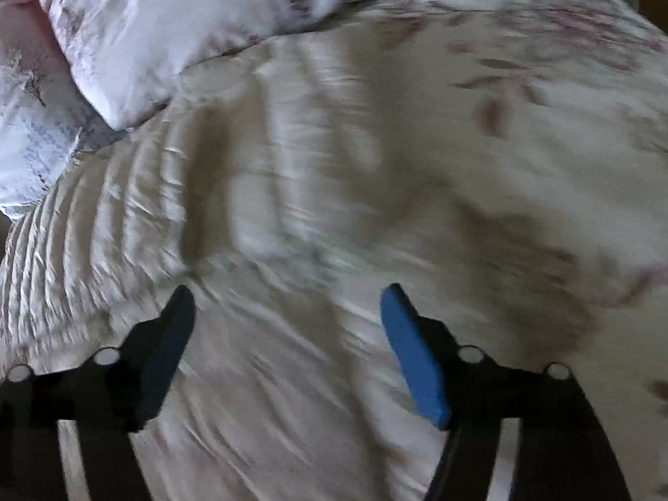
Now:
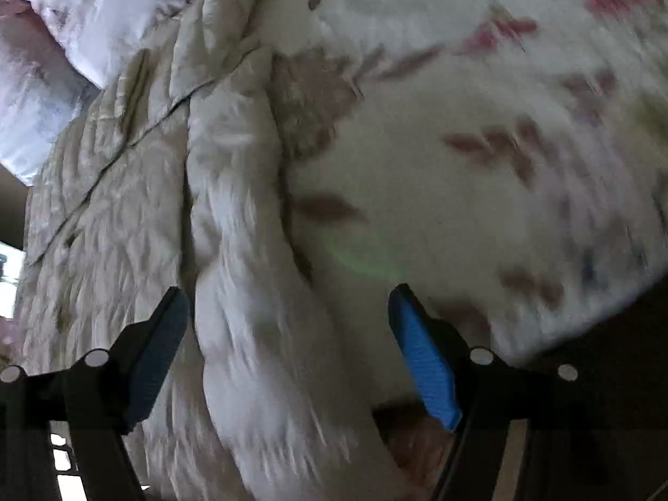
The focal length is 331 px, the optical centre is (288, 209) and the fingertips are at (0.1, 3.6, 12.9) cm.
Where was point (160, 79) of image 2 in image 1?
[253, 183]
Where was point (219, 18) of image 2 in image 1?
[378, 116]
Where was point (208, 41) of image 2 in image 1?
[364, 151]
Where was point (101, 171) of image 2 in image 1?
[137, 293]
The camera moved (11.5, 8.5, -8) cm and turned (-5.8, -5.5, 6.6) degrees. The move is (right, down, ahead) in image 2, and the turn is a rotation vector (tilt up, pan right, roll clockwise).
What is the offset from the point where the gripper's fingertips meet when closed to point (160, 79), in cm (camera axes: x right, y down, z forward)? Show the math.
Same point in image 1: (253, 183)
Lens distortion: too large to triangulate
Depth ≈ 27.3 cm
Right of the camera ≈ -11.9 cm
Down from the camera ≈ -12.0 cm
From the fingertips = (right, down, depth) - fingertips = (-11.9, -12.0, 27.3) - (0.1, 3.6, 12.9) = (-12.0, -15.6, 14.4) cm
Between the fingers? no
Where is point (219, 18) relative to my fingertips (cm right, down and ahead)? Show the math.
Same point in image 1: (378, 116)
Lens distortion: too large to triangulate
Depth ≈ 25.4 cm
Right of the camera ≈ -6.2 cm
Down from the camera ≈ -17.0 cm
From the fingertips = (right, down, depth) - fingertips = (-6.2, -17.0, 25.4) - (0.1, 3.6, 12.9) = (-6.3, -20.6, 12.5) cm
Between the fingers? no
